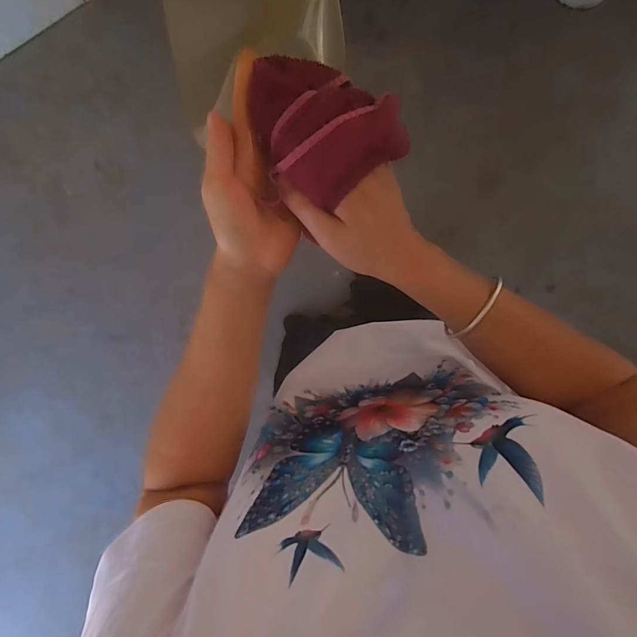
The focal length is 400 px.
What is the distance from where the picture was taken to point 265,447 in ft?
0.98

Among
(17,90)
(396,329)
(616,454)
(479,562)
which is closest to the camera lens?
(479,562)

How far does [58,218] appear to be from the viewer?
4.503 feet

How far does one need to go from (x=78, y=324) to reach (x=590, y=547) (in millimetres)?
1649

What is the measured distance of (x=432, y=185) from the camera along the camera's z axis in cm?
139.7

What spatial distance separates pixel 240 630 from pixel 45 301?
1594 mm

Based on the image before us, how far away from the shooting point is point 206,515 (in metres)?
0.30

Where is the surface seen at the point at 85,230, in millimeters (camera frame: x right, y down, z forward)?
(-834, -319, 1383)

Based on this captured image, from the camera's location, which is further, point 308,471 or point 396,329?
point 396,329

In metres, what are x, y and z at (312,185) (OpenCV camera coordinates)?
(-0.005, -0.098, 0.285)

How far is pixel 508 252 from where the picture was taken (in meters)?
1.44

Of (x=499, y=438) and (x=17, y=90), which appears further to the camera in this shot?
(x=17, y=90)

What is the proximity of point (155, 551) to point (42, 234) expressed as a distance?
4.914ft

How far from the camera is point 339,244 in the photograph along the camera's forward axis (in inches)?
12.08

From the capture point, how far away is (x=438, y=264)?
0.31 meters

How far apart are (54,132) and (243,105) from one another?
1.41 m

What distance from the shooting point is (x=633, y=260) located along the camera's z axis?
4.447 feet

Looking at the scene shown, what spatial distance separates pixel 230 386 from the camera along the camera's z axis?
0.33 m

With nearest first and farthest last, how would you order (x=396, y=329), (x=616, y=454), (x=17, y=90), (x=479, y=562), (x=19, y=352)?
1. (x=479, y=562)
2. (x=616, y=454)
3. (x=396, y=329)
4. (x=17, y=90)
5. (x=19, y=352)

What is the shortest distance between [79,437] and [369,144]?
1700 mm

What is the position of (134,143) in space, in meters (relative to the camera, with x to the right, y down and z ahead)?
(-0.627, -0.598, 1.294)

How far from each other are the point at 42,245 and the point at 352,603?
5.261ft
